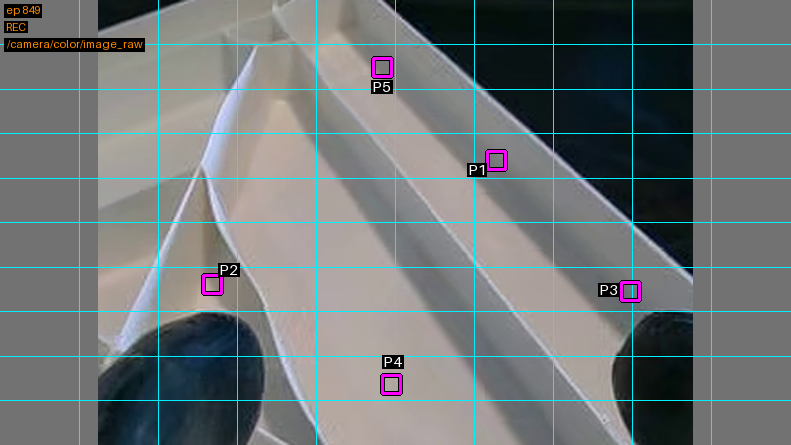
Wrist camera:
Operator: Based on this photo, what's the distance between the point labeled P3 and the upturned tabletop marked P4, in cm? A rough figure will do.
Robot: 7
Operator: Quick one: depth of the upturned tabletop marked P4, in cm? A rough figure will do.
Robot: 20
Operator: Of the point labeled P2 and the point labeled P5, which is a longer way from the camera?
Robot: point labeled P5
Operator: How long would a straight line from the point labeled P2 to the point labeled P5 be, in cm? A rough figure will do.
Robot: 14
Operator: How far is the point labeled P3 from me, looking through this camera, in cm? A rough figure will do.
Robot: 21
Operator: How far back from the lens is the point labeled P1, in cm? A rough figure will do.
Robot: 27
